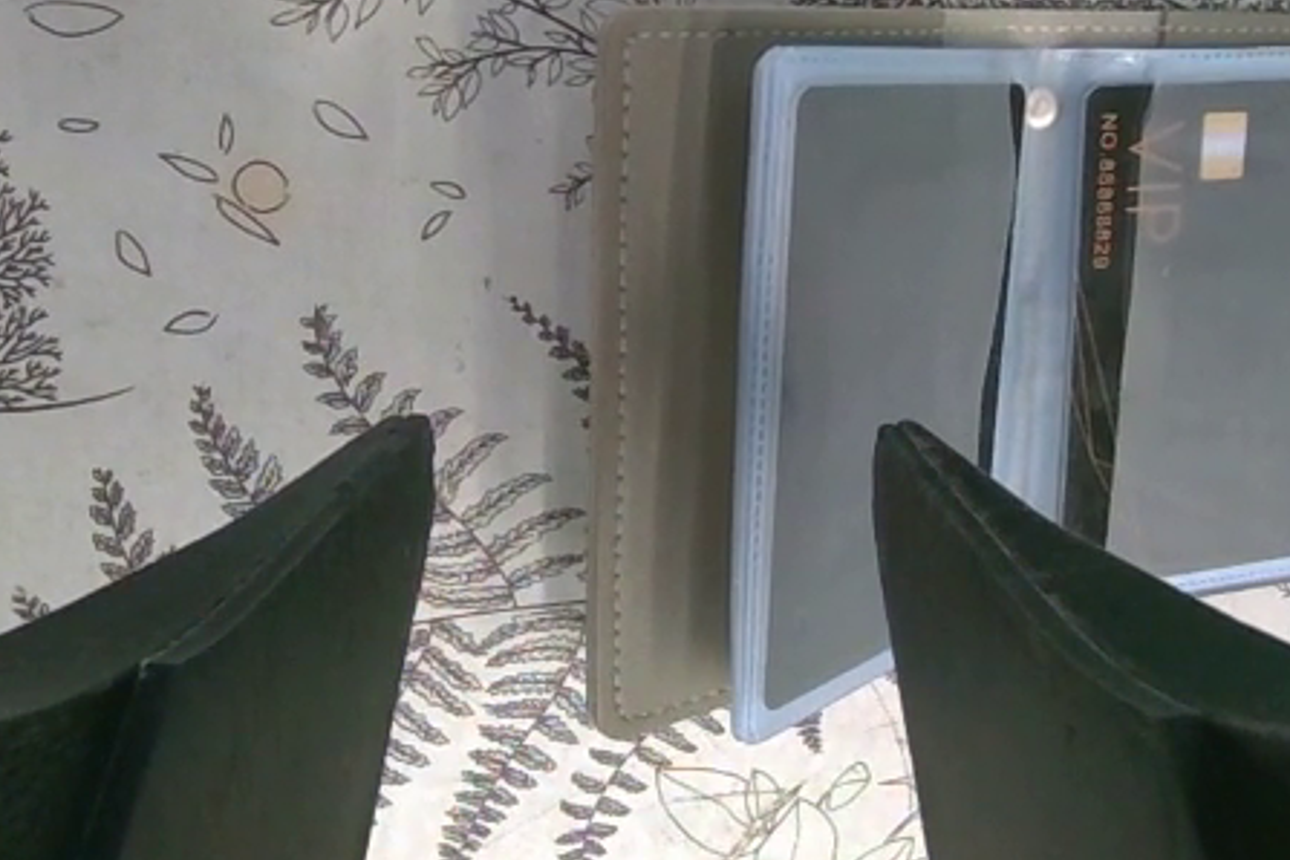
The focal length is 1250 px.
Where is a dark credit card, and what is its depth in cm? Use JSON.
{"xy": [1213, 157], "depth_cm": 20.1}
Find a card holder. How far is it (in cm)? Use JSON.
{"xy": [679, 56], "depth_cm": 15.8}
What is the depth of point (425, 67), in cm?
17.5
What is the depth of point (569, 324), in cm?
18.8
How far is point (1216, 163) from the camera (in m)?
0.20
